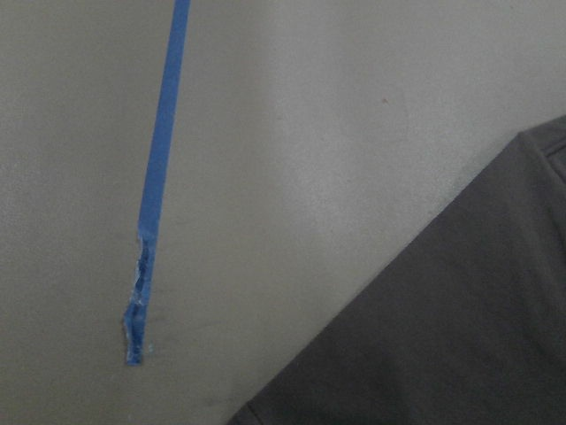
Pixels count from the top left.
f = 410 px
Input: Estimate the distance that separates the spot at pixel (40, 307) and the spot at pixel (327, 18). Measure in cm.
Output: 22.6 cm
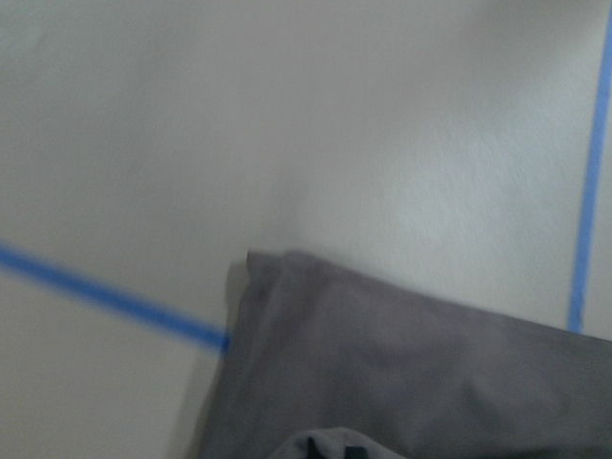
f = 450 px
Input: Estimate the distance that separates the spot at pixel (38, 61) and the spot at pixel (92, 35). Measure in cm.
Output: 3.6 cm
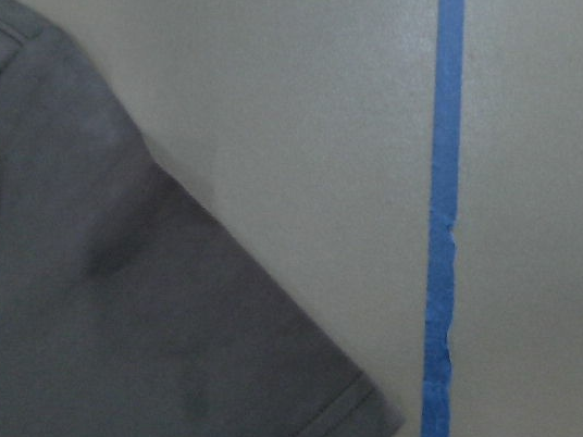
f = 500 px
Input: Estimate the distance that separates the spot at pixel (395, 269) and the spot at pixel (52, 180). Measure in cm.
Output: 13.8 cm
